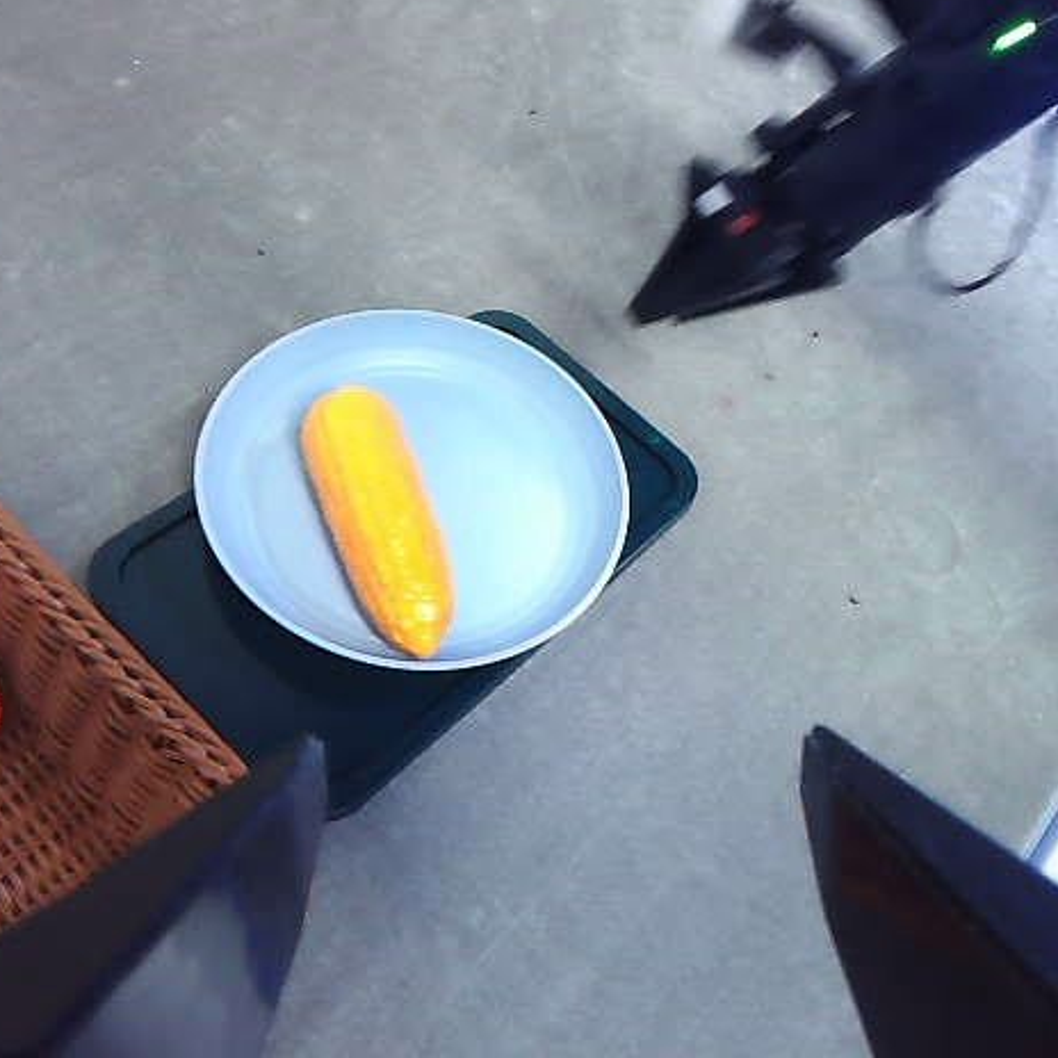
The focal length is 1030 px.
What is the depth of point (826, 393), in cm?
62.7
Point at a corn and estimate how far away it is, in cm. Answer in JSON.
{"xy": [363, 475], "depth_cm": 47.5}
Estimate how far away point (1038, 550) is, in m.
0.591
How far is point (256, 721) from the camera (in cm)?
43.6
